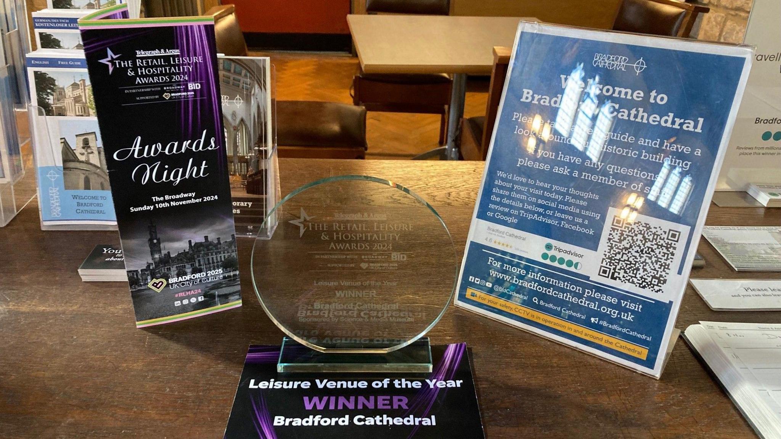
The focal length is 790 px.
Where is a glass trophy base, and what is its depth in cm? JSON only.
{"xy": [356, 360], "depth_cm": 56.1}
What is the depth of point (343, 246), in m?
0.552
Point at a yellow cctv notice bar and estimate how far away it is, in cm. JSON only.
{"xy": [558, 324], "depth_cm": 59.8}
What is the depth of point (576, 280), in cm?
59.0
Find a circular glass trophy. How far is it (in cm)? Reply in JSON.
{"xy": [354, 276], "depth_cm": 55.6}
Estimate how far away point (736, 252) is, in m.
0.707
